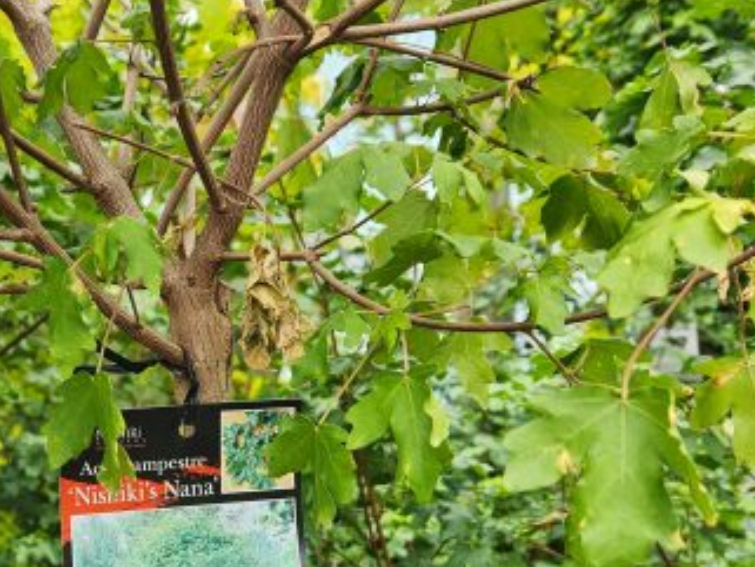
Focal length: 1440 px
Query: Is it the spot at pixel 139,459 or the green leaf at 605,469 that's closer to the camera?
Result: the green leaf at 605,469
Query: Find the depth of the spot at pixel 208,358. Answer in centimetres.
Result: 87 centimetres
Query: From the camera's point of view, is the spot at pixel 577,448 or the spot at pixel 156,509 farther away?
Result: the spot at pixel 156,509
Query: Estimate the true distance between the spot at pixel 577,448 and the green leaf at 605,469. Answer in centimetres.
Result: 2 centimetres
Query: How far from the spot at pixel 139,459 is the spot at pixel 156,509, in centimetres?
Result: 3 centimetres
